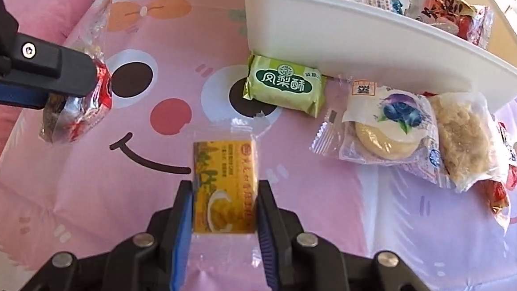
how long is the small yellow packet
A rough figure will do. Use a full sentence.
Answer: The true length of the small yellow packet, not its pixel size, is 0.04 m.
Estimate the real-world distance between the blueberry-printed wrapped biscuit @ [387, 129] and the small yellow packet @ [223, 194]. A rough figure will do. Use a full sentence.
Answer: Measured point to point, the blueberry-printed wrapped biscuit and the small yellow packet are 0.13 m apart.
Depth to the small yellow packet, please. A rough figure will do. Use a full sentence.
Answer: The distance from the camera to the small yellow packet is 0.11 m.
